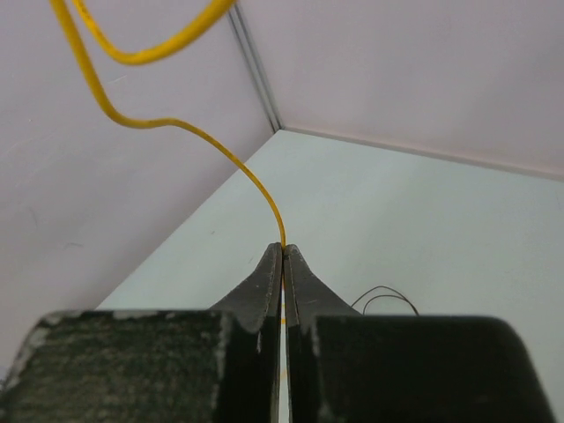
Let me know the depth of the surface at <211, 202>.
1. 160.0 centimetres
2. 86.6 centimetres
2
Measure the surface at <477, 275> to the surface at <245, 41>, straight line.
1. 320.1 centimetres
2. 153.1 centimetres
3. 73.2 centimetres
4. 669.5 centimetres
3
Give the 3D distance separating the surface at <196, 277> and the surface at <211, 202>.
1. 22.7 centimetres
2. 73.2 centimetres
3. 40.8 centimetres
1
